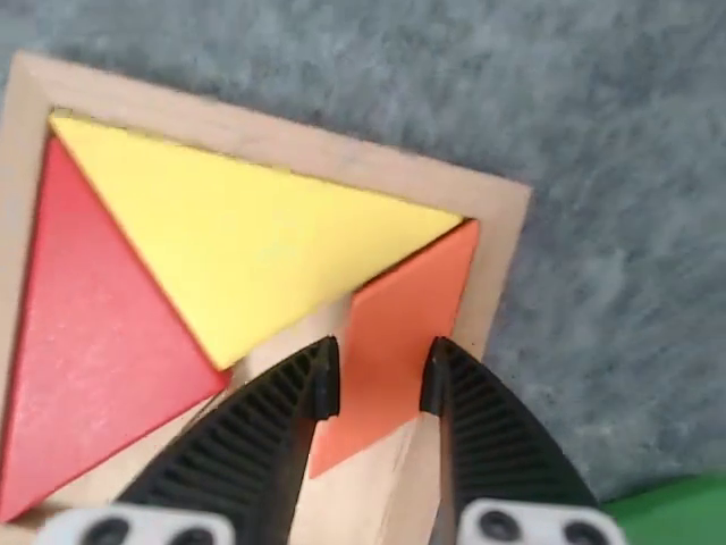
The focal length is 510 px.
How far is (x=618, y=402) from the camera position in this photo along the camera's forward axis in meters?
0.140

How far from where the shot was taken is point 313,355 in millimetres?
116

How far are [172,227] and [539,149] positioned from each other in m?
0.091

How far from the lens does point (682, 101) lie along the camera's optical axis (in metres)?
0.128

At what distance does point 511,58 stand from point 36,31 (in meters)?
0.113

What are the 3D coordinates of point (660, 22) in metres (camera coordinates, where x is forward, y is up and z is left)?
(0.125, 0.061, -0.070)

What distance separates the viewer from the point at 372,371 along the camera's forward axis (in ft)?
0.416

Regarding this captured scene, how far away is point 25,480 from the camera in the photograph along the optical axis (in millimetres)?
127

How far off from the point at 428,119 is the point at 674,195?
66 mm

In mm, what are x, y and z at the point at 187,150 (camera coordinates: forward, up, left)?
(116, 28, 42)

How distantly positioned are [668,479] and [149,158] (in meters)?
0.160

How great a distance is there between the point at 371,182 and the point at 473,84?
1.41 inches

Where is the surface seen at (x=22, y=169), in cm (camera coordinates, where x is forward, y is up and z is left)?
(11.6, 2.3, 7.9)

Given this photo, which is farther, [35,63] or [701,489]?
[701,489]

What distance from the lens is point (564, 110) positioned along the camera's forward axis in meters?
0.127

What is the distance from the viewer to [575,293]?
0.135 m

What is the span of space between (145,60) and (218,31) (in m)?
0.019

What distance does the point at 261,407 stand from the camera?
99 mm

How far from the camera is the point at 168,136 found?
117 mm

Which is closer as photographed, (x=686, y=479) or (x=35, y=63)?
(x=35, y=63)
